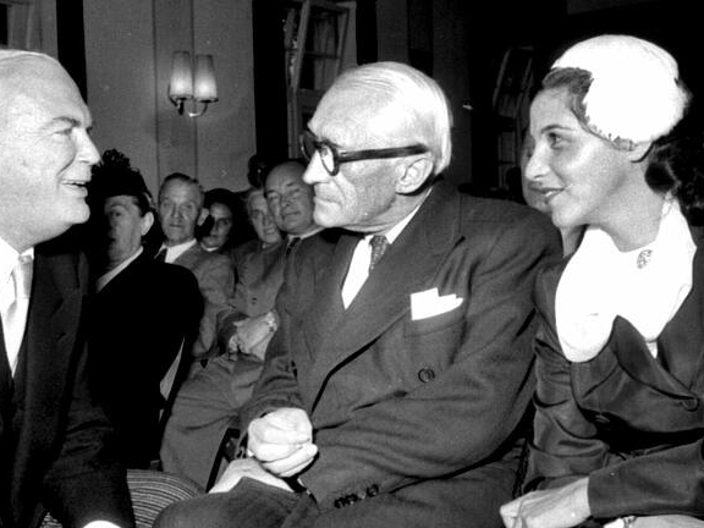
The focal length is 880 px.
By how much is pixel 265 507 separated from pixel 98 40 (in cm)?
764

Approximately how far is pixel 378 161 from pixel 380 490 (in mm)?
839

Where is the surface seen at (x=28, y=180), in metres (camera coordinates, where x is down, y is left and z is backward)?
(-0.19, 0.74, -1.99)

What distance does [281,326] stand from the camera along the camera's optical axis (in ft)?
8.42

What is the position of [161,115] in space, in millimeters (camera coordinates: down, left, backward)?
(-1599, 2047, -9425)

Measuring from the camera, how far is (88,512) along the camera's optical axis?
2.08 m

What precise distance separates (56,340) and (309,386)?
650 mm

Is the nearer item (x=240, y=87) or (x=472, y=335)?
(x=472, y=335)

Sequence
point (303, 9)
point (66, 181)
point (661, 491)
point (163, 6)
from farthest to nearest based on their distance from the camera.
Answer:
1. point (303, 9)
2. point (163, 6)
3. point (66, 181)
4. point (661, 491)

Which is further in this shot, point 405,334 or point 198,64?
point 198,64

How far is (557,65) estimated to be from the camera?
193 centimetres

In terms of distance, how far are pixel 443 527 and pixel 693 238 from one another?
2.83ft

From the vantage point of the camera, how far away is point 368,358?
225cm

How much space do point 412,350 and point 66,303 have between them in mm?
864

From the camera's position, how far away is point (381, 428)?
2.10 metres

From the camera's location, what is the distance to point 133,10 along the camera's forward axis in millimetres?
9187

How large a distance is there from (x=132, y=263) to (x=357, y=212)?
5.18ft

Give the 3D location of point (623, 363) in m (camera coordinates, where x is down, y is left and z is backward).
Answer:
(0.20, -0.54, -1.76)

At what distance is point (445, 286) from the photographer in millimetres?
2245

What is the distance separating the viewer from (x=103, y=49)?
887 centimetres

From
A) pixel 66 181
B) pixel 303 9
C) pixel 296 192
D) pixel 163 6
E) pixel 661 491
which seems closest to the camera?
pixel 661 491

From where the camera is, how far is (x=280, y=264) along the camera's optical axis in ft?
14.5

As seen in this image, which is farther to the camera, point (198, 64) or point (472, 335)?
point (198, 64)
